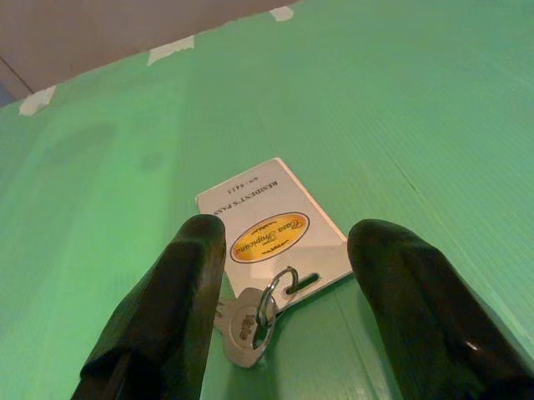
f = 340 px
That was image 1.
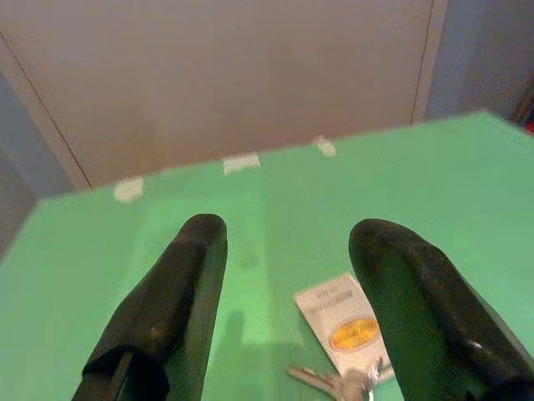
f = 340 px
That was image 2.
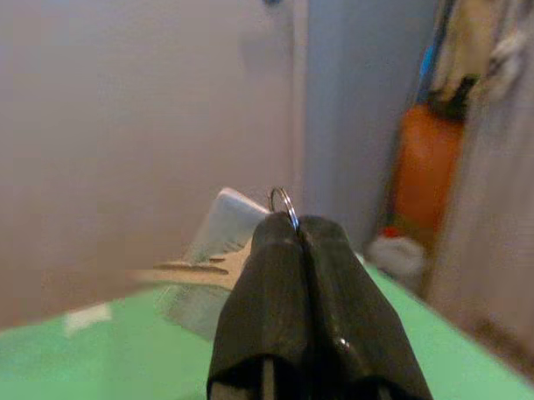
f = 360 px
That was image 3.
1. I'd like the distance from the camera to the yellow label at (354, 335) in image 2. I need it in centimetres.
25.6 centimeters.
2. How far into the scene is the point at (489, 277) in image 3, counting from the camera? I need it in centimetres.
It's about 78.4 centimeters away.
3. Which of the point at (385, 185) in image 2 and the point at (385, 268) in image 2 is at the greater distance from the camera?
The point at (385, 185) in image 2, I'd say.
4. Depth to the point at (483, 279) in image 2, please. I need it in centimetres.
Close to 27.8 centimeters.
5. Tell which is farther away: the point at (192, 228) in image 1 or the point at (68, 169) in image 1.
Farther: the point at (68, 169) in image 1
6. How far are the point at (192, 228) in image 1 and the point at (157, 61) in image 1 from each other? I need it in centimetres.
They're about 32.4 centimeters apart.
